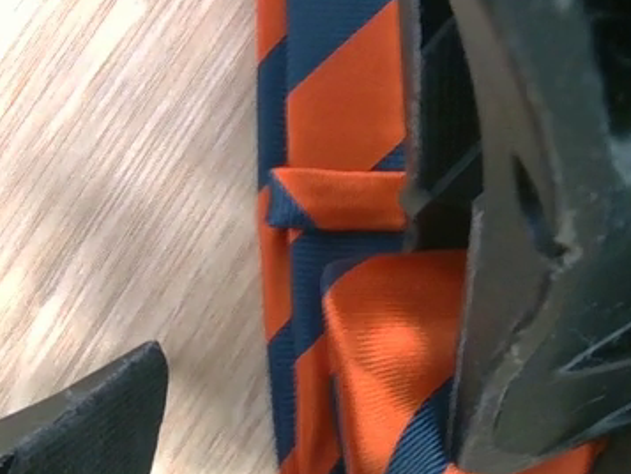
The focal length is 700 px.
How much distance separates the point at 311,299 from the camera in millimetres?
143

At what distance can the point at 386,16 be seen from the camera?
5.80 inches

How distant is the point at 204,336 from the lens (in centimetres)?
15.5

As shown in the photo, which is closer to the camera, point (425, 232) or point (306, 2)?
point (425, 232)

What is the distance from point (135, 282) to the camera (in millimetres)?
154

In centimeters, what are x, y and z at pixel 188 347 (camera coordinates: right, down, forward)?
(-2.8, 2.4, 15.5)

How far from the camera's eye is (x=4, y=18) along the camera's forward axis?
0.499 feet

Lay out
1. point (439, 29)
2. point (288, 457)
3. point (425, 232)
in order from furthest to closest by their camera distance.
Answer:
point (288, 457), point (425, 232), point (439, 29)

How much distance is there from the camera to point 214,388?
15.5 cm

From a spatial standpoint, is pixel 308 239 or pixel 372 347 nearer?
pixel 372 347

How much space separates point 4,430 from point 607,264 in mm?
83

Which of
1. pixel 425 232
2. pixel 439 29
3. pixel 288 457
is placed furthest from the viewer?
pixel 288 457

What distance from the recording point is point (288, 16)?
0.491 ft

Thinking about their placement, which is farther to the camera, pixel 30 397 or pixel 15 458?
pixel 30 397

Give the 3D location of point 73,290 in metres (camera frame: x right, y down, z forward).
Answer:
(-0.051, 0.012, 0.153)

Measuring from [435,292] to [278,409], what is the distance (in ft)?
0.194

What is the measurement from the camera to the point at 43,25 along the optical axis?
0.502 feet

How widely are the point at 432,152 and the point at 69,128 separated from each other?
0.289 feet

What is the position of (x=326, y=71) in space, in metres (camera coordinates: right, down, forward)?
(0.003, -0.034, 0.147)

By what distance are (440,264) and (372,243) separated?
0.038 meters

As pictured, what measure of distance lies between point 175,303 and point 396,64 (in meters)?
0.070

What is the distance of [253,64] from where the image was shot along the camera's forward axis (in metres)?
0.157
